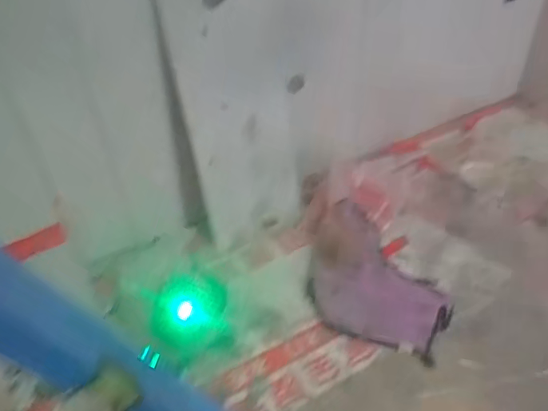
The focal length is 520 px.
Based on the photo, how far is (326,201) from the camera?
1.237 metres

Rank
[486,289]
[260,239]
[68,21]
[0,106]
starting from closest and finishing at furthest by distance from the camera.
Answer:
[68,21] < [486,289] < [260,239] < [0,106]

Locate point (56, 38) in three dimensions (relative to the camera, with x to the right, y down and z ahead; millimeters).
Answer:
(-424, -324, 1005)

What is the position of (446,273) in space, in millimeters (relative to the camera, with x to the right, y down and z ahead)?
(370, 145, 1109)

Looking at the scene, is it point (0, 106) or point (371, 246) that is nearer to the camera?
point (371, 246)

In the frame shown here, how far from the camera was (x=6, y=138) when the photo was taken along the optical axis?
4.684ft

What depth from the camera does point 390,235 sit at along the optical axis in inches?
49.33

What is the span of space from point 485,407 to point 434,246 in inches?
15.62

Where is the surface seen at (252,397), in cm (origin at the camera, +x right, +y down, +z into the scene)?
(-3.8, 33.1, 88.9)

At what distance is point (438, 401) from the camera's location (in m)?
0.858

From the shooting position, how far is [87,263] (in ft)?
3.731

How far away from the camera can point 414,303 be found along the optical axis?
3.348ft

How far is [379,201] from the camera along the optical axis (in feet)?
4.084

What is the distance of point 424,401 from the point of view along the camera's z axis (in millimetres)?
859

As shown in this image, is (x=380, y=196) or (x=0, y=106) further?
(x=0, y=106)

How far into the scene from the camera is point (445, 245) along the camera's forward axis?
1168mm

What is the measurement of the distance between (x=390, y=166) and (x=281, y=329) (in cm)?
51.9

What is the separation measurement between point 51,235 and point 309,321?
19.69 inches

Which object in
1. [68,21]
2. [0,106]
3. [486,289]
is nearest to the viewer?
[68,21]

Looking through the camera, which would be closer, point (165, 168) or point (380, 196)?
point (165, 168)

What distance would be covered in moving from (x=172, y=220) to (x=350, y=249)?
0.400m

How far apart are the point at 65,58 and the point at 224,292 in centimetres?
55.8

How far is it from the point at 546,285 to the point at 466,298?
0.179 m
